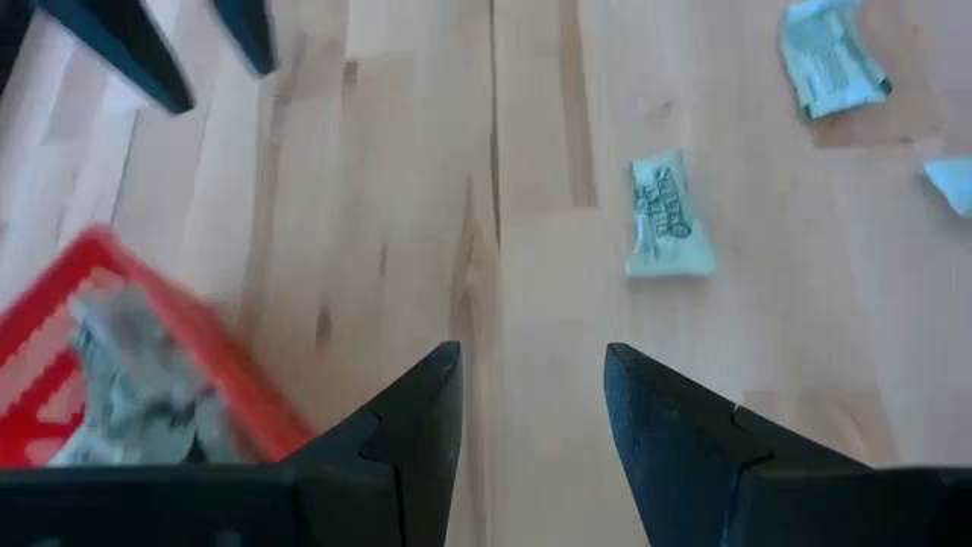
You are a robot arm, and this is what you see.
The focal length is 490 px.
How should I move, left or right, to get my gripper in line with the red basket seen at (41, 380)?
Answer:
left
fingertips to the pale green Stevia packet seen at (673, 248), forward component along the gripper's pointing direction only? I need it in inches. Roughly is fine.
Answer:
3 inches
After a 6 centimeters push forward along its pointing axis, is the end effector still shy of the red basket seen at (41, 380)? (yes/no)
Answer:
yes
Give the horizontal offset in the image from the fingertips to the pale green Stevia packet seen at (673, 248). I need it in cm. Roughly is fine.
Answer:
right 6 centimeters
